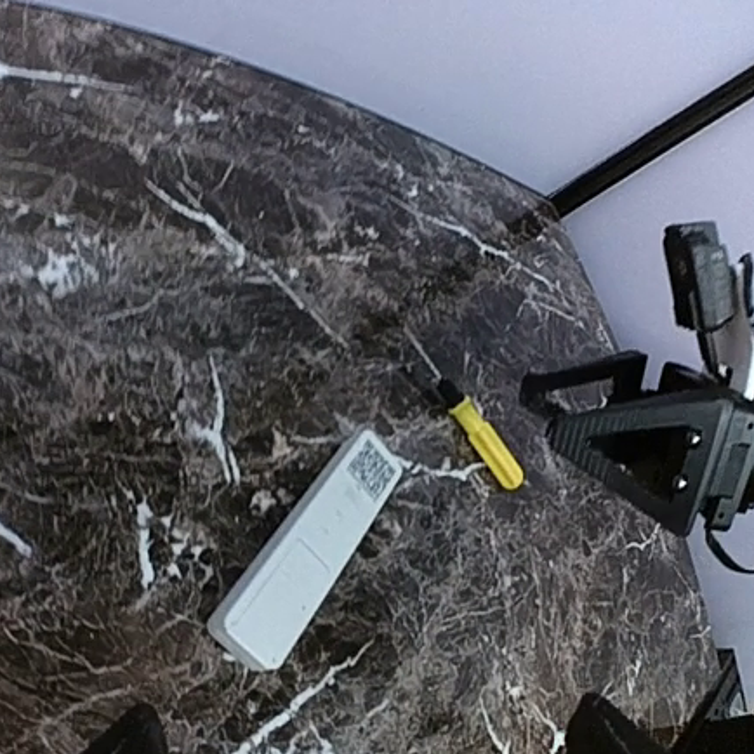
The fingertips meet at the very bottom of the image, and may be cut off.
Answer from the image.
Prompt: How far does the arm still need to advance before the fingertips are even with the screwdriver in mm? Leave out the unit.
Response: 325

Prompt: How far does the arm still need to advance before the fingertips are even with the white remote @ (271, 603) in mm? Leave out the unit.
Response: 141

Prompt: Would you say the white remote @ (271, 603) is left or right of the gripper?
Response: left

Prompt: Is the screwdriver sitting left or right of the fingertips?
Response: right

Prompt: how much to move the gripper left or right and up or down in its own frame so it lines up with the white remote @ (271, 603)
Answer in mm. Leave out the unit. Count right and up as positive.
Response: [-41, -95]

